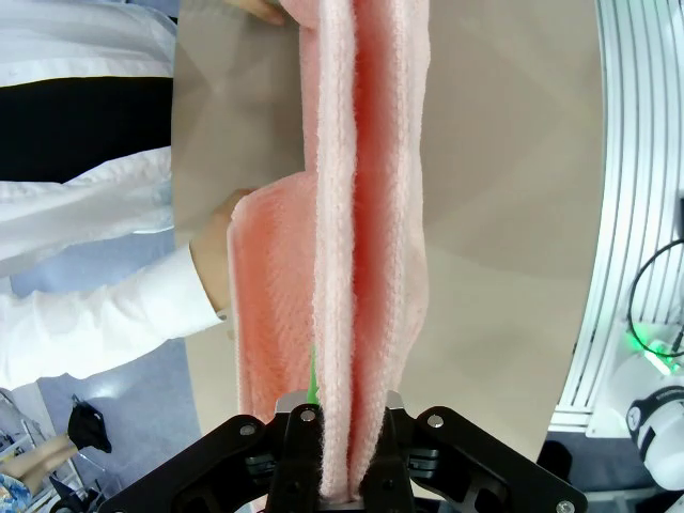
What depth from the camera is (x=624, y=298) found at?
20.60 inches

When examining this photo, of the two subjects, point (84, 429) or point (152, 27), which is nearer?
point (152, 27)

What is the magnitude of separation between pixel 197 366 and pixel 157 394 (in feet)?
5.434

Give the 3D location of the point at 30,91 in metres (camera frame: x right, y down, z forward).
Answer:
(-0.350, -0.194, 0.303)

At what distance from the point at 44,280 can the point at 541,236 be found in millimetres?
2797

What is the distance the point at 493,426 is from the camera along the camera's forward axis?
49.5 centimetres

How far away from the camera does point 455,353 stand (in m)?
0.486

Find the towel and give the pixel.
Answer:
[363, 214]

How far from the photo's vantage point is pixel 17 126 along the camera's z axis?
300 mm

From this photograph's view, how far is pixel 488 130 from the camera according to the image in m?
0.410

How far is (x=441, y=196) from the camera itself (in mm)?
445

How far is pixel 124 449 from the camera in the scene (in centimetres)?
225.0

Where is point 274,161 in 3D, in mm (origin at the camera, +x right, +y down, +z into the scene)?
(-87, -134, 494)

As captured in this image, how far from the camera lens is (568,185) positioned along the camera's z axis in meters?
0.397

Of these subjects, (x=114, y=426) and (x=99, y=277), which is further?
(x=114, y=426)

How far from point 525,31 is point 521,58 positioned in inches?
1.46

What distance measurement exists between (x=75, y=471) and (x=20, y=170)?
3774 millimetres
